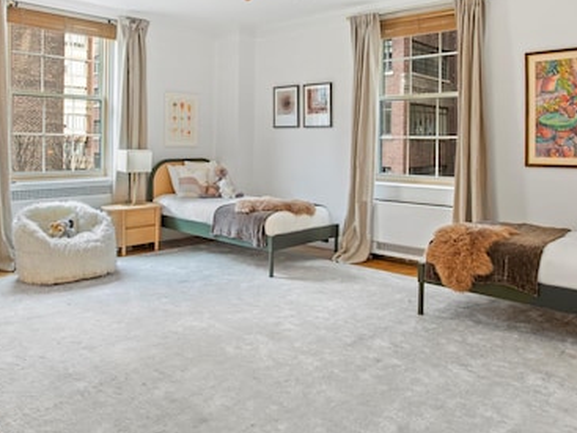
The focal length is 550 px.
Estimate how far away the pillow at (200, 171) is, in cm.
641.8
